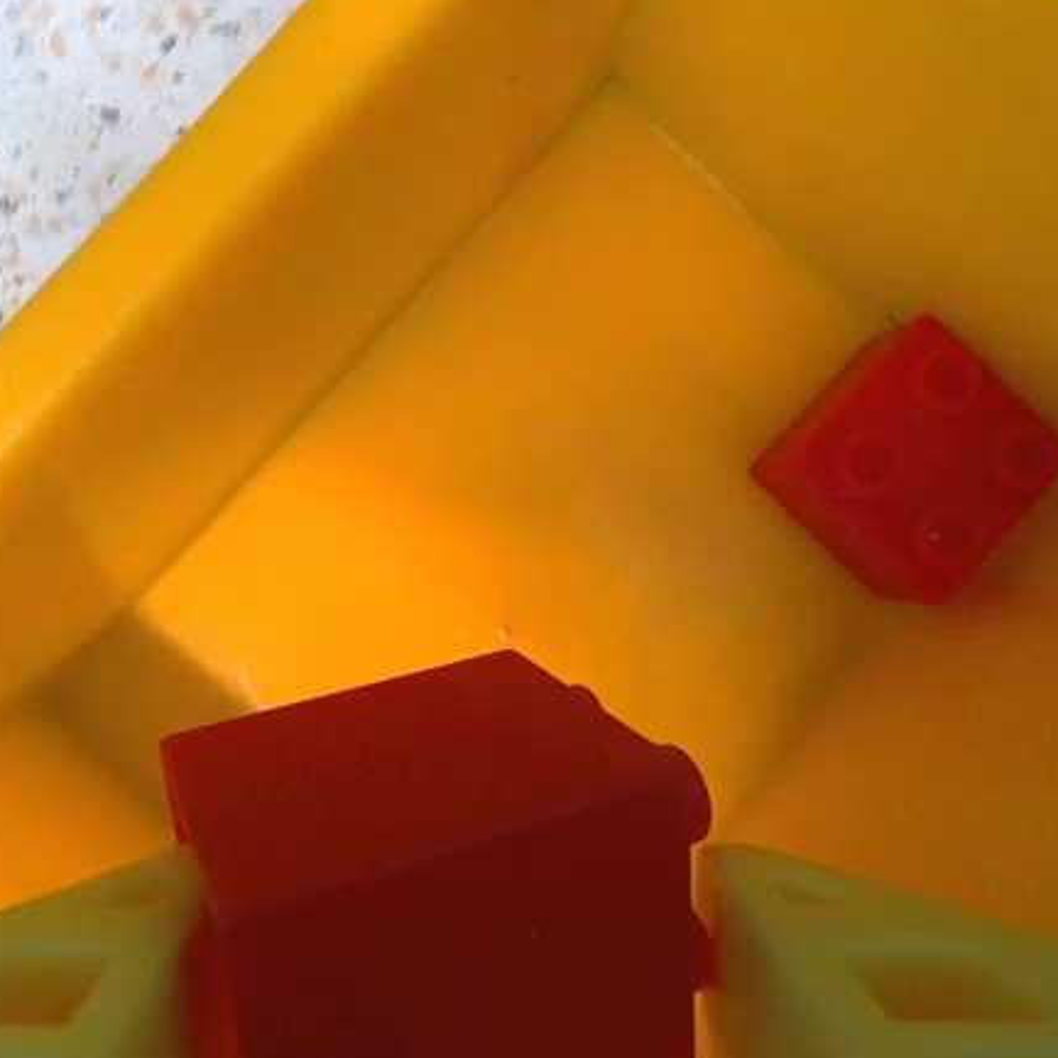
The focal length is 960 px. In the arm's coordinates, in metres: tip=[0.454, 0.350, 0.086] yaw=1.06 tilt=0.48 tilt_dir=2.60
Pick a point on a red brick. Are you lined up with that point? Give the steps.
Red brick: at (432, 897)
Spot straight below the gripper: (471, 892)
Error right in the image ≈ -0.003 m
Error up in the image ≈ 0.005 m
Image right, in the arm's axes = (cos(yaw), sin(yaw)) = (cos(1.06), sin(1.06)) = (0.489, 0.872)
Image up, in the arm's axes = (-sin(yaw), cos(yaw)) = (-0.872, 0.489)
Move = error right × image right + error up × image up = -0.003 × (0.489, 0.872) + 0.005 × (-0.872, 0.489) = (-0.006, 0.000) m
Goal = tip + move = (0.454, 0.350) + (-0.006, 0.000) = (0.448, 0.350) m
Length of the move = √((-0.006)² + 0.000²) = 0.006 m
Lined up (within 0.02 m)? 0.006 < 0.02, so yes
